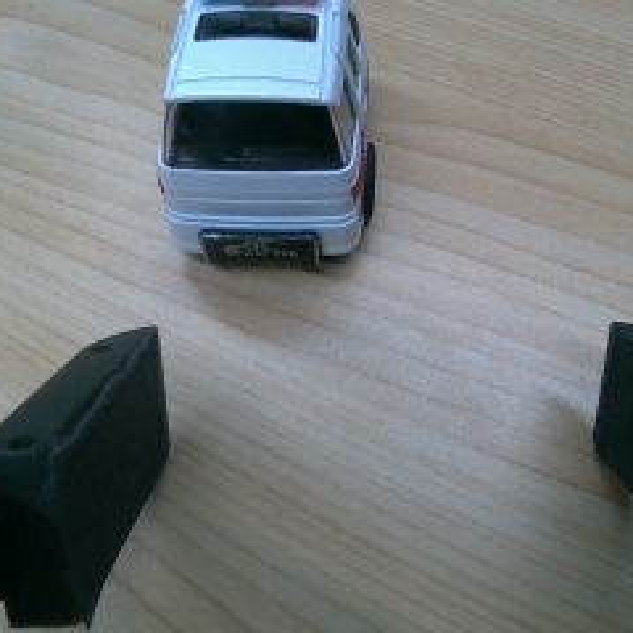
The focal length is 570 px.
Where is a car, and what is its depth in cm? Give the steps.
Position in the image: (267, 164)
Opposite edges: (164, 134), (365, 134)
Size in the image = 365 - 164 = 201 px
Physical size ~ 3.6 cm
Distance from the camera = focal length * physical size / size in the image = 570 * 3.6 / 201 = 10.2 cm
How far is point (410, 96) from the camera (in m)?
0.15
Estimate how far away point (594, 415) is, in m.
0.11
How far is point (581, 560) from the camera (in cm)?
9.4
